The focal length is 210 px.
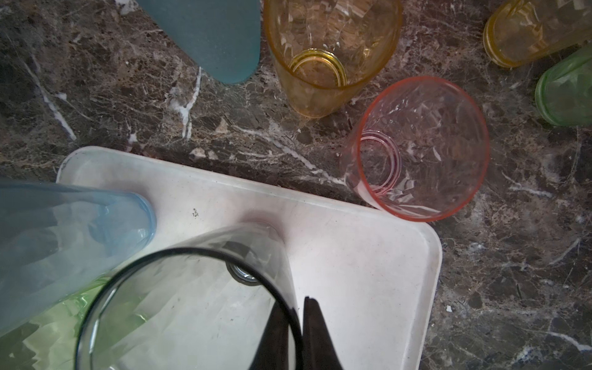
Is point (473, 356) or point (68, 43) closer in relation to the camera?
point (68, 43)

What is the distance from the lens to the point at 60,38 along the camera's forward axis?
0.206 m

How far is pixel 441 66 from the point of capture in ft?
0.719

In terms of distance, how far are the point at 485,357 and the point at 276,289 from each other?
29.8 cm

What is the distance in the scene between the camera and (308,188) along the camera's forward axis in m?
0.218

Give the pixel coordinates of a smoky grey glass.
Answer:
[256, 244]

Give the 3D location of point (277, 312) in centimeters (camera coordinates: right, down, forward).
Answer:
(-0.6, 4.5, 8.1)

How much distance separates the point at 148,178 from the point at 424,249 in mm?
293

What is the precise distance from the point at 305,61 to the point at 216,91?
9.6cm

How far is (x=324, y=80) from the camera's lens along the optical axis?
21.5 centimetres

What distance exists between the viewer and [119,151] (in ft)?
0.642

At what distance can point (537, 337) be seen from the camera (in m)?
0.228

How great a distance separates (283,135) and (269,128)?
0.054ft

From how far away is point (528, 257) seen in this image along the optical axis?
226 mm

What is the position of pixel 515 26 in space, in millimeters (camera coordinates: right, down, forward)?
(230, -157, 214)

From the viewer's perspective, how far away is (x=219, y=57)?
15.5 centimetres
